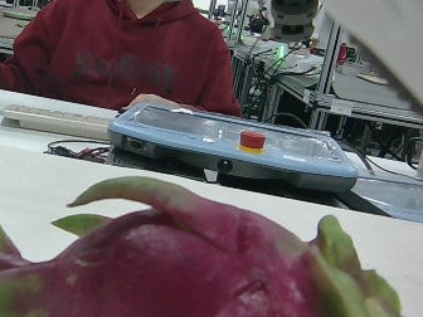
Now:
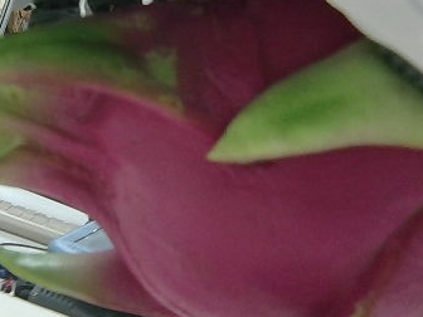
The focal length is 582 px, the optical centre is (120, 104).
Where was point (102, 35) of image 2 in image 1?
moved
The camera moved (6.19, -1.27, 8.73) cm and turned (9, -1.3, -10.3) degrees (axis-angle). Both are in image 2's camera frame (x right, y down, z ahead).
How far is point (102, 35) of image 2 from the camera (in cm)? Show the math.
Match in image 1: it moved, so can't triangulate
Depth ≈ 9.7 cm
